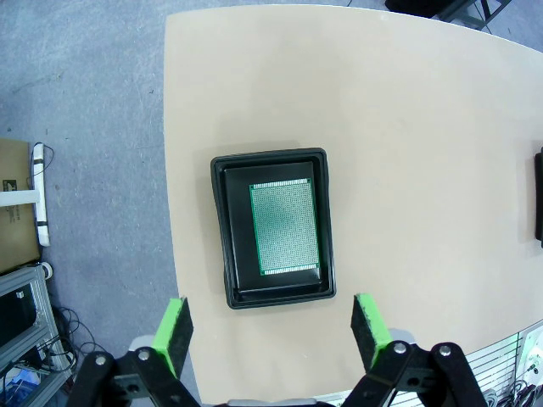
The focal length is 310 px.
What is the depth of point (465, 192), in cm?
41.6
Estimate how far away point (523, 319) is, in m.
0.451
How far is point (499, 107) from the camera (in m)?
0.412
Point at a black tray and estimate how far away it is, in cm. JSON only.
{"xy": [240, 174], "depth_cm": 38.3}
